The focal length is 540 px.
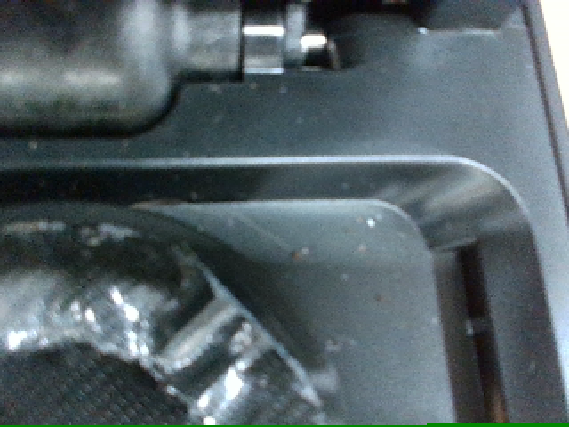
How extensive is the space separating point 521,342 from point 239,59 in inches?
1.79

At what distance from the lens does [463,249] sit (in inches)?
2.72

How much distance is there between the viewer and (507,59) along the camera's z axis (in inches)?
2.71

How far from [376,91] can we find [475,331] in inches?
1.25

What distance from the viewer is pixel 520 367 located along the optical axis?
2.42 inches

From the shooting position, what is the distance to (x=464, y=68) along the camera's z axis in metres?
0.068

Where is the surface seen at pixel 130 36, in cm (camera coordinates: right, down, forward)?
(-1.7, -1.8, 5.6)

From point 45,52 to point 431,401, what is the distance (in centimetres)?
5.7

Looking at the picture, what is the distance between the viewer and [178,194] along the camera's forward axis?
0.065 metres

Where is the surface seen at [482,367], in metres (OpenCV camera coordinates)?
(0.023, 0.019, 0.066)

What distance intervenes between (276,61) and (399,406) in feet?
0.141

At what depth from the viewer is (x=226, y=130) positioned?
2.40 inches

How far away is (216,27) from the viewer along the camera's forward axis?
61 millimetres

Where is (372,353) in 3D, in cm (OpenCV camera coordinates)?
(0.9, 1.7, 6.5)

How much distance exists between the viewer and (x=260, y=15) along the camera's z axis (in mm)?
63

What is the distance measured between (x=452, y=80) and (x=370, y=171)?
15 millimetres

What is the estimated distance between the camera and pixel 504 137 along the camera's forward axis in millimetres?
65

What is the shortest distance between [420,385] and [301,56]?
0.042 meters
